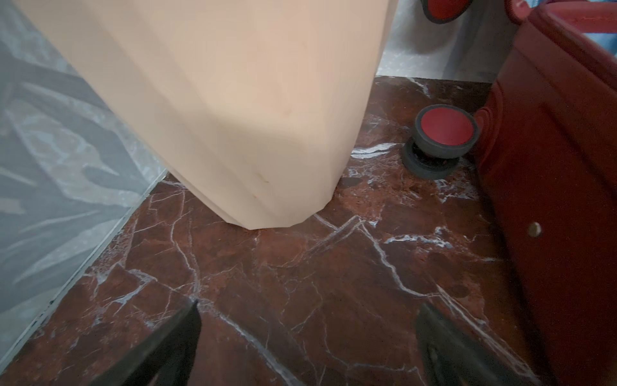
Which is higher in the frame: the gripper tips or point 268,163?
point 268,163
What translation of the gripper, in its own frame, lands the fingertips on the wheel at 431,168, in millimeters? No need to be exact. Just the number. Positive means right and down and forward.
[+127, -9, +144]
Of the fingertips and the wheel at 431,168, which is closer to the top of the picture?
the wheel at 431,168
